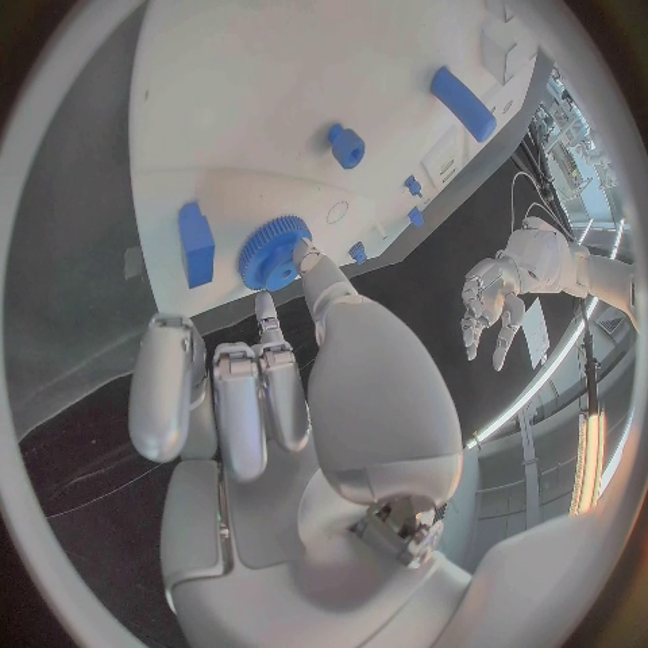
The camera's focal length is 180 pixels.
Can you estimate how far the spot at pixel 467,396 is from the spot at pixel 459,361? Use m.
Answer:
0.198 meters
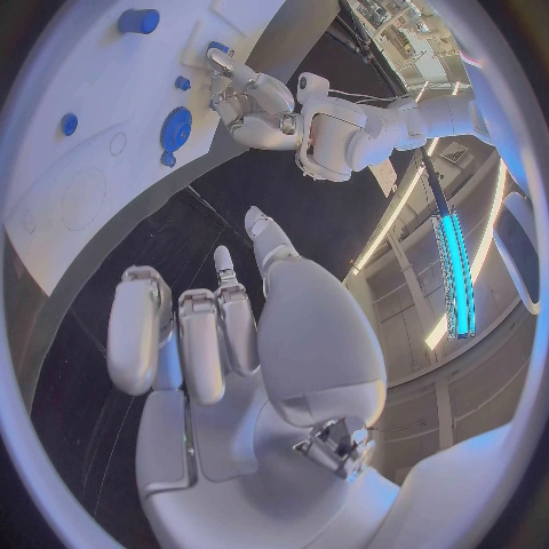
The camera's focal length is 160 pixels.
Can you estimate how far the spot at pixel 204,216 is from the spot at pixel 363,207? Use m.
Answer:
1.125 meters
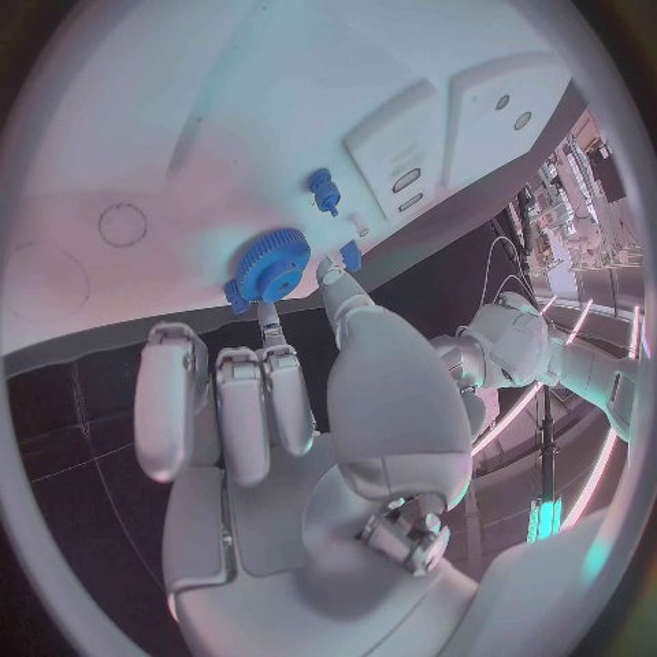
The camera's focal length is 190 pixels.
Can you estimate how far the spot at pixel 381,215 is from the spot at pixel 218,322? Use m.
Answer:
0.218 meters
